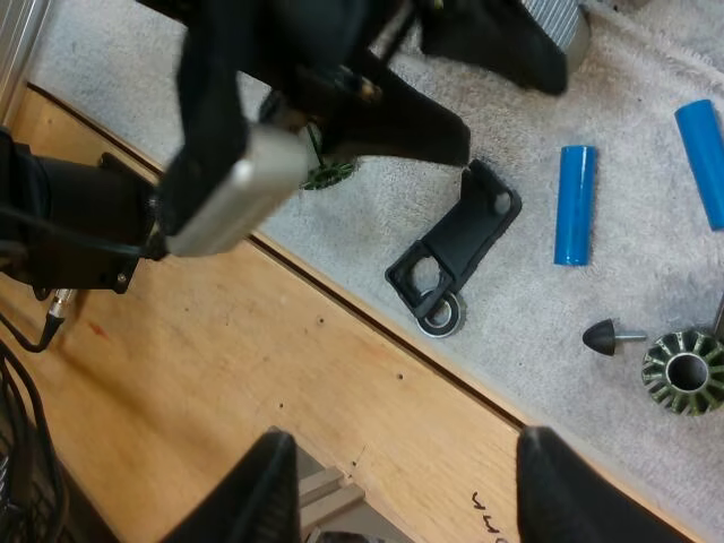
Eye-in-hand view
(1) How far away does the wooden table at <284, 375> sit from the point where this was shot? Measure in mm.
Solution: 485 mm
(2) Which sits further from the lens, pixel <155, 296> or the black bracket at <458, 250>?
Solution: pixel <155, 296>
(3) Tell me the distance from the viewpoint to pixel <70, 261>. Measure in mm.
Solution: 517 mm
(4) Give me the range from the camera to pixel <194, 249>. Measure in mm.
Solution: 263 mm
(5) Let me know the depth of pixel <406, 55>. Measure in mm.
Solution: 442 mm
(6) At what distance from the camera does pixel <674, 396> appear? Measure in mm.
Solution: 326 mm
(7) Depth to pixel <333, 324>, please. Measure in mm.
Solution: 466 mm
(8) What is the depth value of pixel <619, 87>? Measure in mm.
Solution: 378 mm
